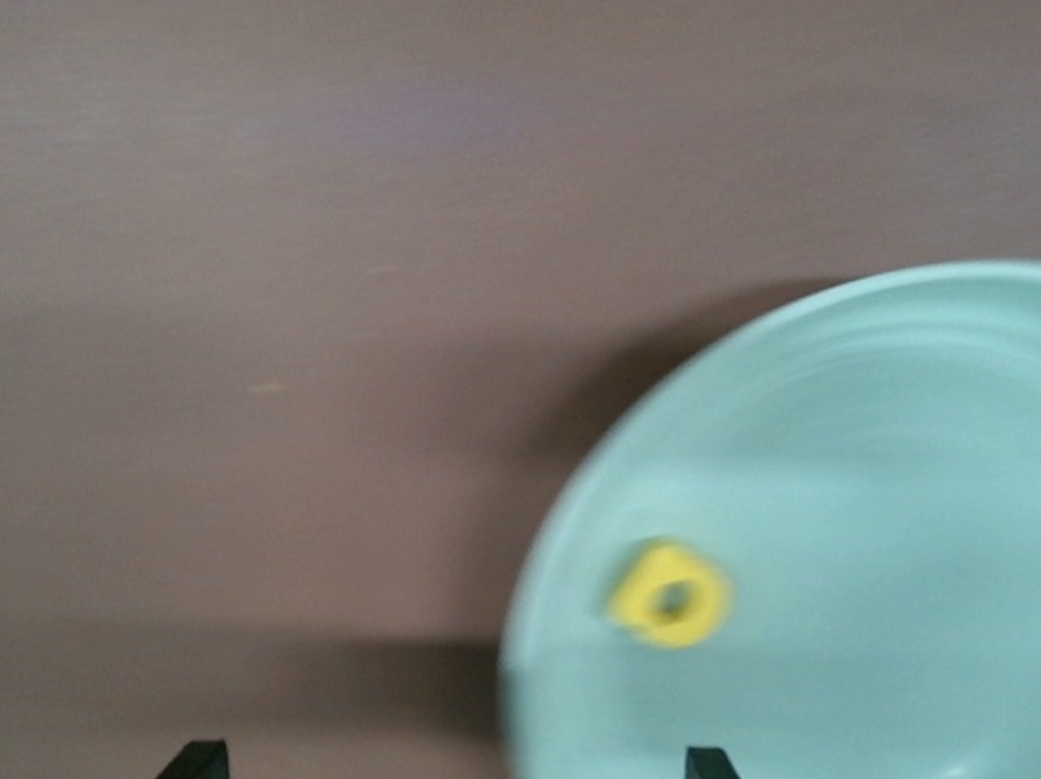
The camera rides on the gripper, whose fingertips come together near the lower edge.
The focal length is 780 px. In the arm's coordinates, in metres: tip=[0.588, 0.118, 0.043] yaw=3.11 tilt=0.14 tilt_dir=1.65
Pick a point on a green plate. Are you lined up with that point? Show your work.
Green plate: at (910, 460)
Going straight down, the gripper lands at: (470, 659)
Gap right in the picture: about 0.110 m
Gap up in the picture: about 0.056 m
Picture right, in the arm's axes = (cos(yaw), sin(yaw)) = (cos(3.11), sin(3.11)) = (-1.000, 0.032)
Picture up, in the arm's axes = (-sin(yaw), cos(yaw)) = (-0.032, -1.000)
Move = gap right * picture right + gap up * picture up = 0.110 * (-1.000, 0.032) + 0.056 * (-0.032, -1.000) = (-0.112, -0.052) m
Target = tip + move = (0.588, 0.118) + (-0.112, -0.052) = (0.476, 0.066) m
Distance to move = sqrt((-0.112)^2 + (-0.052)^2) = 0.123 m
Lined up (within 0.02 m)? 0.123 >= 0.02, so no
